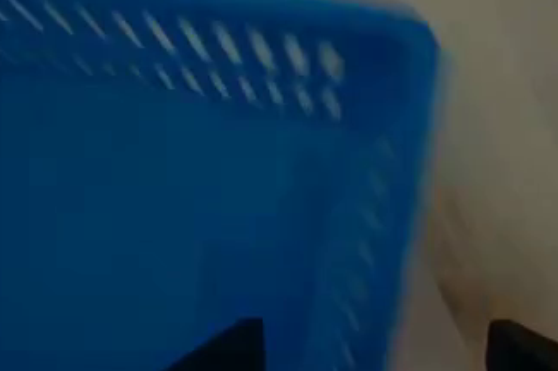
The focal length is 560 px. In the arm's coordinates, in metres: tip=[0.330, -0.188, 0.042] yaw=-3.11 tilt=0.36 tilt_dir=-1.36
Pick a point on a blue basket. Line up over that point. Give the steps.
Blue basket: pixel (40, 196)
Spot straight below the gripper: (382, 322)
Error right in the picture ≈ -0.095 m
Error up in the picture ≈ 0.035 m
Picture right, in the arm's axes = (cos(yaw), sin(yaw)) = (cos(-3.11), sin(-3.11)) = (-1.000, -0.032)
Picture up, in the arm's axes = (-sin(yaw), cos(yaw)) = (0.032, -1.000)
Move = error right × picture right + error up × picture up = -0.095 × (-1.000, -0.032) + 0.035 × (0.032, -1.000) = (0.096, -0.032) m
New position = tip + move = (0.330, -0.188) + (0.096, -0.032) = (0.426, -0.220) m
Length of the move = √(0.096² + (-0.032)²) = 0.101 m
Lined up to begin with (within 0.02 m)? 0.101 ≥ 0.02, so no
